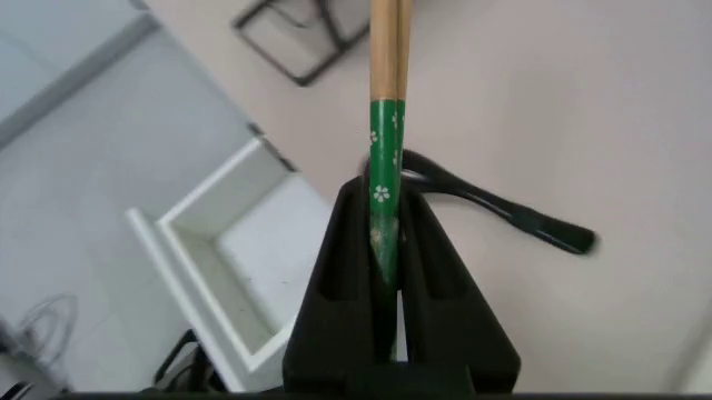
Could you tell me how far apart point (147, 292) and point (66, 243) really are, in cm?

Around 44 cm.

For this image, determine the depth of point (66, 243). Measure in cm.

Around 136 cm.

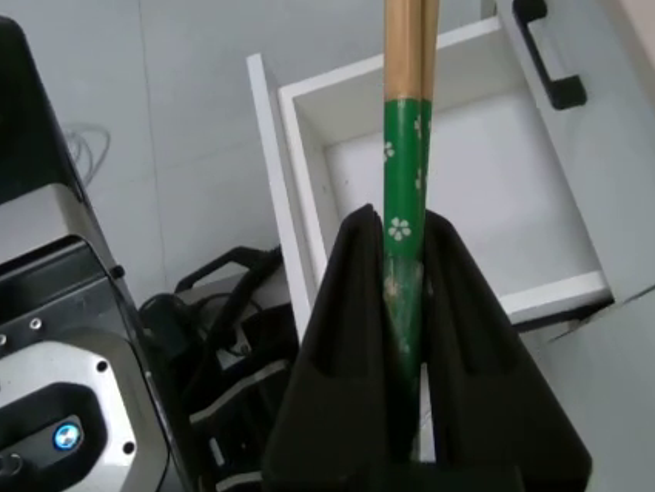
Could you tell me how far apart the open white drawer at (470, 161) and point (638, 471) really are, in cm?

Around 40 cm.

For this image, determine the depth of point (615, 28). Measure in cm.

Around 24 cm.

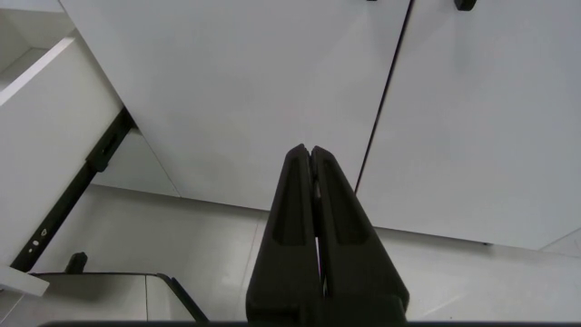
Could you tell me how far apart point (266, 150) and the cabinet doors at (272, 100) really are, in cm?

Around 11 cm.

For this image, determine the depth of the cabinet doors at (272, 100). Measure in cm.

Around 41 cm.

